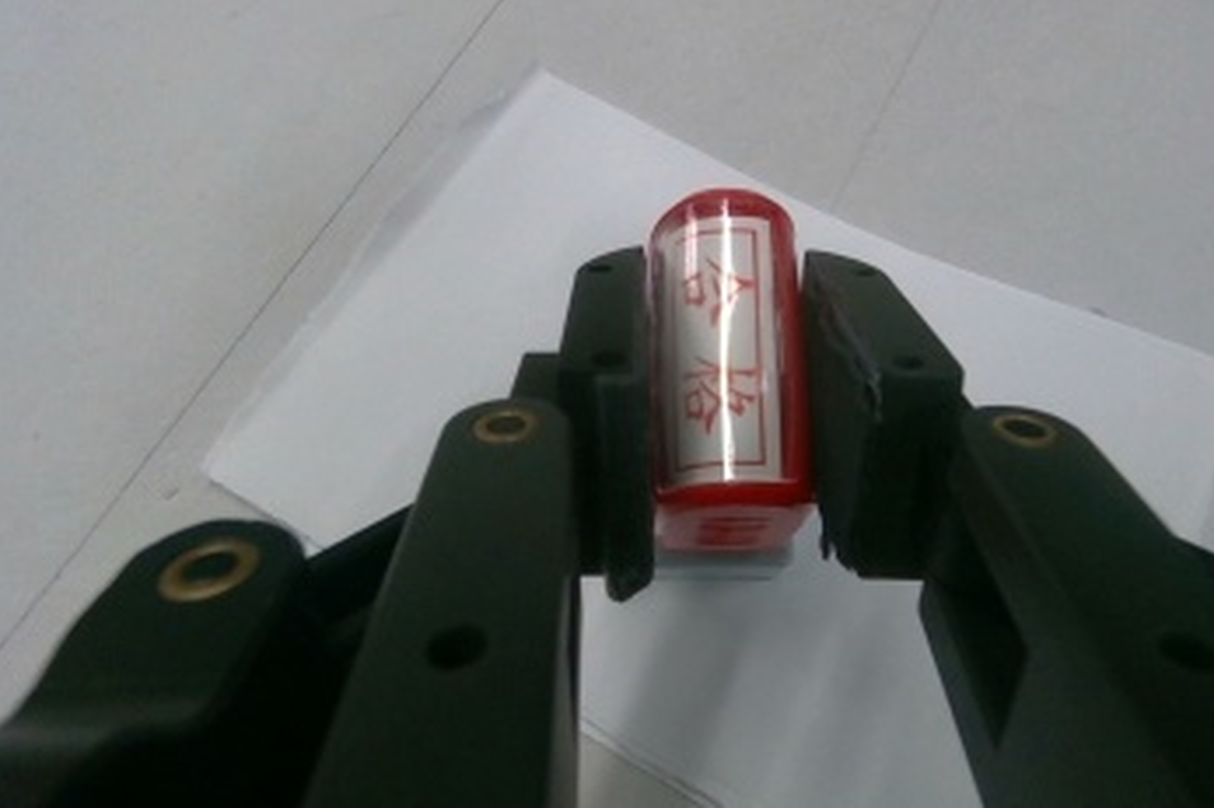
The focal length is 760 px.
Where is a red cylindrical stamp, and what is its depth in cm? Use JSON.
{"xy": [729, 438], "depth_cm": 10.0}
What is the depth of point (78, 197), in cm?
16.0
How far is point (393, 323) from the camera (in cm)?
14.8
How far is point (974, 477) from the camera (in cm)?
7.4
